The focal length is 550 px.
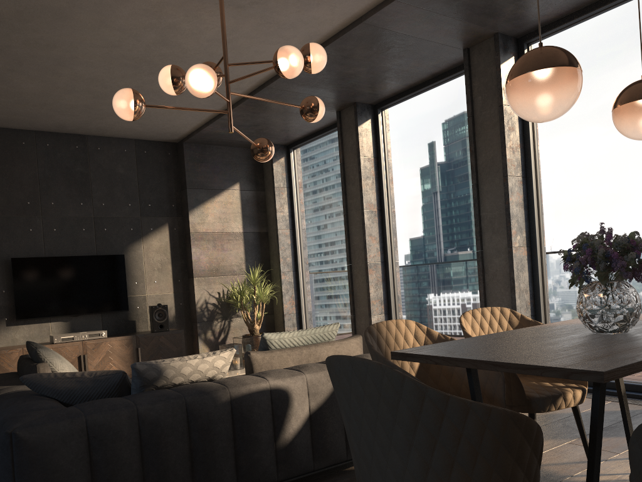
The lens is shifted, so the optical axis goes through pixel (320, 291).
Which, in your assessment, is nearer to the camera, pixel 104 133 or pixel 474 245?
pixel 474 245

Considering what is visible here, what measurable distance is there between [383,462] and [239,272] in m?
6.55

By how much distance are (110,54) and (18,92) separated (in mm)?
1334

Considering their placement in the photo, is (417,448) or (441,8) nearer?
(417,448)

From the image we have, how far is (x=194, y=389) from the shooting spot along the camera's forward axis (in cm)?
251

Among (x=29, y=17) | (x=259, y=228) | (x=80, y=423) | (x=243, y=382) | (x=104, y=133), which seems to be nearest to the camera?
(x=80, y=423)

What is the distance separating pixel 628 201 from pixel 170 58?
391 centimetres

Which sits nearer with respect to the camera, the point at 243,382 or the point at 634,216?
the point at 243,382

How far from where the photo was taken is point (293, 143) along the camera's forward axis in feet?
25.5

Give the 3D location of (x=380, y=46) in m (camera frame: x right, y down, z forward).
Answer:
(0.51, -2.10, 4.76)

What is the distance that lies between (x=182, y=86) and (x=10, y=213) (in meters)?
3.86

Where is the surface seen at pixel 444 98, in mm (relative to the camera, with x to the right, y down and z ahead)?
(1239, -1936, 5542)

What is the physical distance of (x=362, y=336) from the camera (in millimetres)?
6453

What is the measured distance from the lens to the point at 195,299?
24.4 feet

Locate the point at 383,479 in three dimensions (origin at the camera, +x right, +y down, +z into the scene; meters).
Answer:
(0.16, 0.49, 1.45)

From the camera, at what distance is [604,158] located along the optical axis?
428 centimetres

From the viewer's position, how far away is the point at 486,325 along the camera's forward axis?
289cm

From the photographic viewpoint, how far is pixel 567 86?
173cm

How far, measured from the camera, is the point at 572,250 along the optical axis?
6.79ft

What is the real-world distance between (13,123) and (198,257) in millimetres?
2610

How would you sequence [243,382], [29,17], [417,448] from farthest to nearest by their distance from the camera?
1. [29,17]
2. [243,382]
3. [417,448]

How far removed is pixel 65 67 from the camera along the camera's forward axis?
4.83 m

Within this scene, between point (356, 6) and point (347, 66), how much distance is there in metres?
1.03
